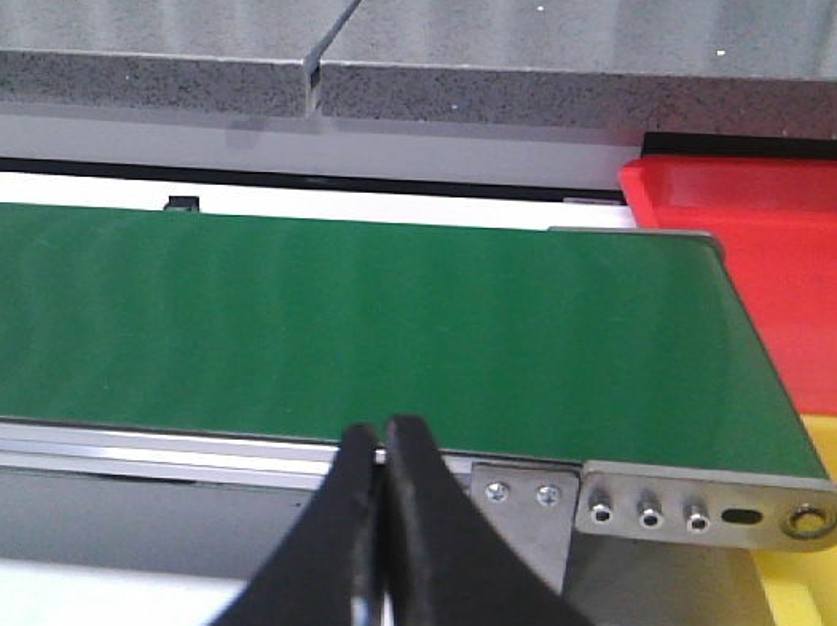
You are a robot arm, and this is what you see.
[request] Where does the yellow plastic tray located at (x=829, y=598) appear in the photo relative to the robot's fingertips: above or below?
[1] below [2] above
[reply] [1] below
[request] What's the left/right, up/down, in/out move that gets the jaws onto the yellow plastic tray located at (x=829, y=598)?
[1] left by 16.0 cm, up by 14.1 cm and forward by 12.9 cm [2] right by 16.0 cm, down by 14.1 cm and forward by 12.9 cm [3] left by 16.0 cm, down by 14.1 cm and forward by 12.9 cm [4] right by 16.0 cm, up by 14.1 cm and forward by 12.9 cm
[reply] [2] right by 16.0 cm, down by 14.1 cm and forward by 12.9 cm
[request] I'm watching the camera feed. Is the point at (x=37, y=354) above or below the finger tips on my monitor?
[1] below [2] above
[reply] [2] above
